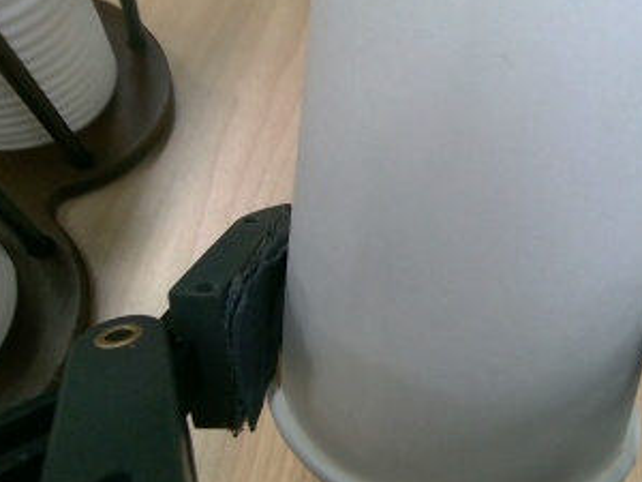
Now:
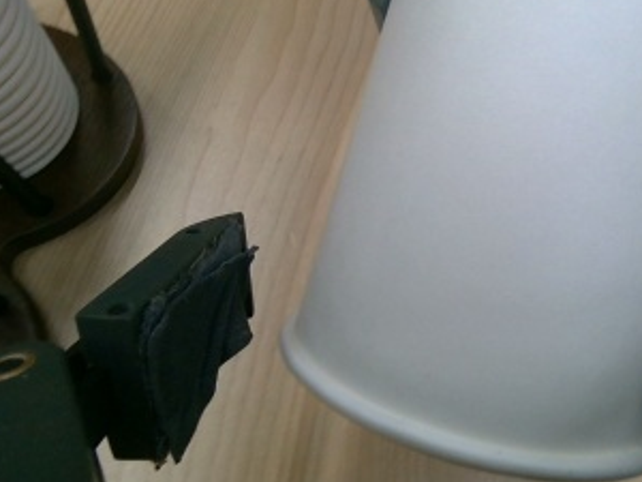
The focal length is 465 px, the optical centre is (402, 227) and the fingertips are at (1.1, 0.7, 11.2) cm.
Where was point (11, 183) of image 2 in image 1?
[62, 136]
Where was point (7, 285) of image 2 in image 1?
[54, 230]
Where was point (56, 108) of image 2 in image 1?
[99, 69]
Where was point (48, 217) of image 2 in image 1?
[89, 170]
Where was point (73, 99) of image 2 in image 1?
[112, 63]
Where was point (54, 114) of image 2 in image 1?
[97, 75]
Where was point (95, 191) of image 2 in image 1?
[131, 149]
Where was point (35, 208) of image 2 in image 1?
[79, 161]
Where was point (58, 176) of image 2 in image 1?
[99, 134]
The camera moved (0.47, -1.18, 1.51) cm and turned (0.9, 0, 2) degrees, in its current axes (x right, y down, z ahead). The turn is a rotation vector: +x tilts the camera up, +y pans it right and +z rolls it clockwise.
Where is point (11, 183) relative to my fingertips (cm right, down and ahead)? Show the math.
Same point in image 1: (62, 136)
Lens distortion: small
With the camera's turn undone = (62, 136) rotated by (-0.9, 0, -2) degrees = (60, 155)
Disparity in x = 60 - 11 = 49 px
Pixels from centre = 60 - 402 = -342 px
Depth = (focal length · move right - pixels from centre · move ahead) / disparity = (465 · 0.47 - (-342) · 1.51) / 49 = (218.55 - (-516.42)) / 49 = 734.97 / 49 = 15.0 cm
Right of the camera ≈ -12.8 cm
Down from the camera ≈ -1.5 cm
Offset = (right, down, depth) - fingertips = (-12.8, -1.5, 15.0) - (1.1, 0.7, 11.2) = (-13.9, -2.2, 3.8) cm
Would the fingertips close on that exact spot? no
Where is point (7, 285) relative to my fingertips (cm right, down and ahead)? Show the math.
Same point in image 1: (54, 230)
Lens distortion: small
With the camera's turn undone = (54, 230) rotated by (-0.9, 0, -2) degrees = (54, 249)
Disparity in x = 54 - 7 = 47 px
Pixels from centre = 54 - 402 = -348 px
Depth = (focal length · move right - pixels from centre · move ahead) / disparity = (465 · 0.47 - (-348) · 1.51) / 47 = (218.55 - (-525.48)) / 47 = 744.03 / 47 = 15.8 cm
Right of the camera ≈ -13.6 cm
Down from the camera ≈ 2.0 cm
Offset = (right, down, depth) - fingertips = (-13.6, 2.0, 15.8) - (1.1, 0.7, 11.2) = (-14.7, 1.3, 4.6) cm
Would the fingertips close on that exact spot? no
